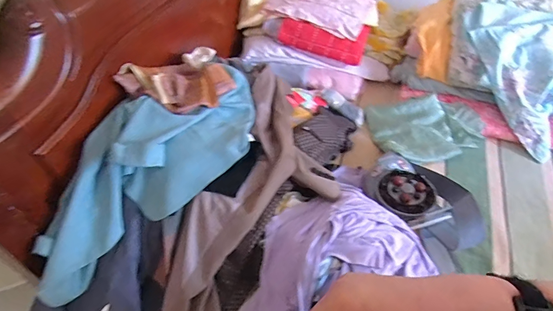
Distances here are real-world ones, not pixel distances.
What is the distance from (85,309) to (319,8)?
3.936ft

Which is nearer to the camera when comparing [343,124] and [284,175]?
[284,175]

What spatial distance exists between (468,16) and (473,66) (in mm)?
191

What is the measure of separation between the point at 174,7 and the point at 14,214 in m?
0.899

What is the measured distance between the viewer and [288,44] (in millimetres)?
1382

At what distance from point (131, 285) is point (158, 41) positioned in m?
0.892

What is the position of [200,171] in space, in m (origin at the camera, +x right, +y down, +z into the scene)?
(-0.186, 0.039, 0.897)

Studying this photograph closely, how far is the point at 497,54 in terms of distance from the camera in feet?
3.871

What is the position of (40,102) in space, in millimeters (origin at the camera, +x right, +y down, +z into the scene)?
(-532, -120, 826)

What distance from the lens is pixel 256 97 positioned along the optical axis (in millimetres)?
1092

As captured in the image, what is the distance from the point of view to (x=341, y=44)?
1.348 meters

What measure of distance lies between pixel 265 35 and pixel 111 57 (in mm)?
559

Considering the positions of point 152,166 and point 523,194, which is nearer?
point 152,166

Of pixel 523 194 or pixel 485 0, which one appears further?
pixel 485 0

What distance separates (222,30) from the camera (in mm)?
1458

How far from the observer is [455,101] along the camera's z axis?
1.293 m

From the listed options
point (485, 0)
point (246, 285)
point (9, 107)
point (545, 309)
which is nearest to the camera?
point (545, 309)

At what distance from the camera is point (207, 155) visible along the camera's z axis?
35.72 inches

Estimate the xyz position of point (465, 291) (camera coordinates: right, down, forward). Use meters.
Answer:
(0.159, 0.115, 0.309)

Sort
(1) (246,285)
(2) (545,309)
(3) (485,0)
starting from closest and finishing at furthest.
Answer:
(2) (545,309) < (1) (246,285) < (3) (485,0)

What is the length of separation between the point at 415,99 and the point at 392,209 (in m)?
0.461

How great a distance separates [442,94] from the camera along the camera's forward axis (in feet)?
4.332

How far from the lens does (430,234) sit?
3.242 ft
